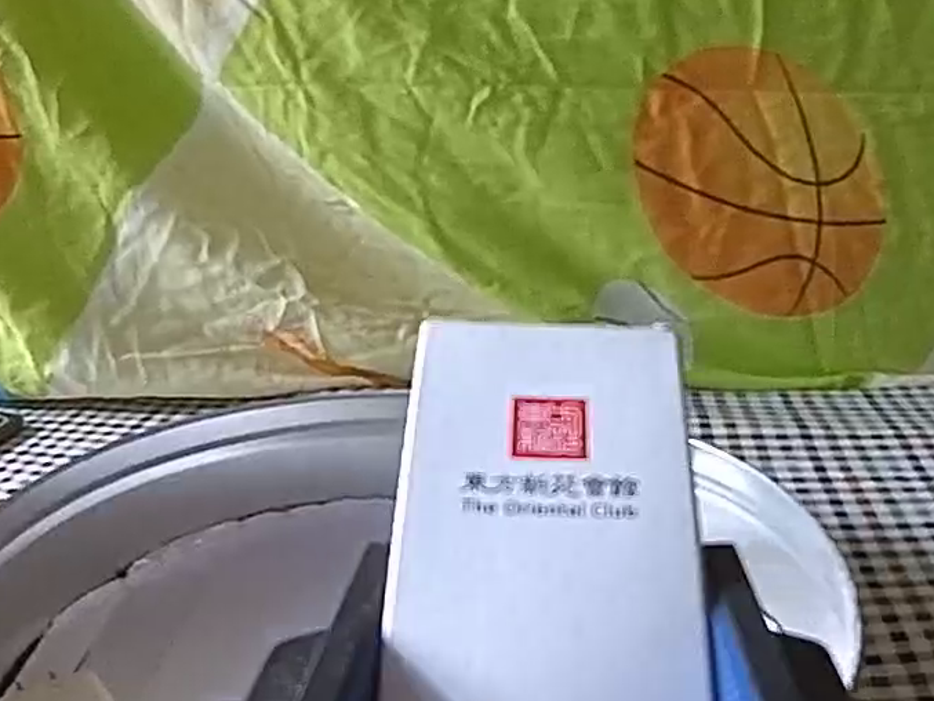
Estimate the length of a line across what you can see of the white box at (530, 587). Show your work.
Physical size ≈ 3.9 cm
Edge pixels: (388, 583), (699, 592)
Apparent size = √((699 - 388)² + (592 - 583)²) = 311 px
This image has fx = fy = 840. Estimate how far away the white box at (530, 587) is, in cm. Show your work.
Distance from the camera = focal length × physical size / apparent size = 840 × 3.9 / 311 = 10.5 cm
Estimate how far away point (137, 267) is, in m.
0.471
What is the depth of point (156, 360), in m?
0.486
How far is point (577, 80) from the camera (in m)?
0.437
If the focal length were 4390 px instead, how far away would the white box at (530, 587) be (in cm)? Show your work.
Distance from the camera = focal length × physical size / apparent size = 4390 × 3.9 / 311 = 55.1 cm
